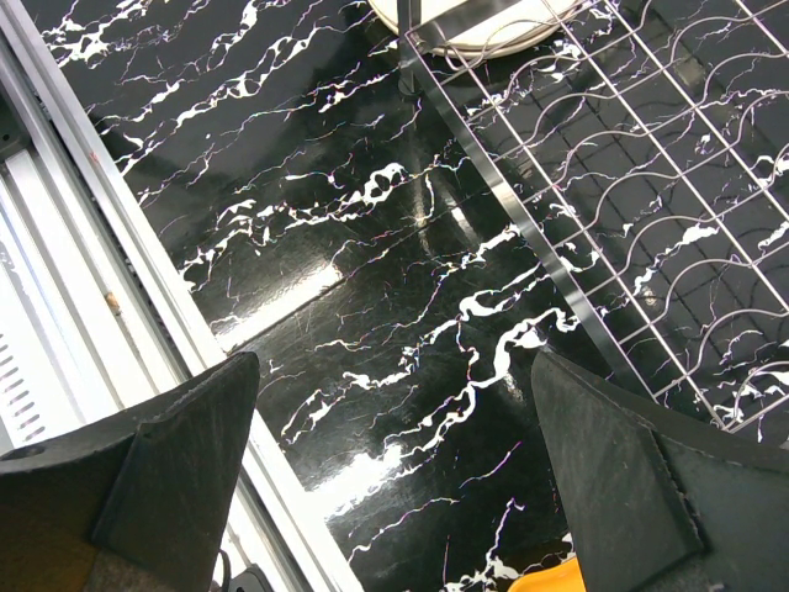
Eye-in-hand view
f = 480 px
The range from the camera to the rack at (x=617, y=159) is 0.393 m.
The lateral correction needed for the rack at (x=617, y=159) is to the right.
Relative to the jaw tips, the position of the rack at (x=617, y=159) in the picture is higher.
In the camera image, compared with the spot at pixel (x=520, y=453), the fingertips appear higher.
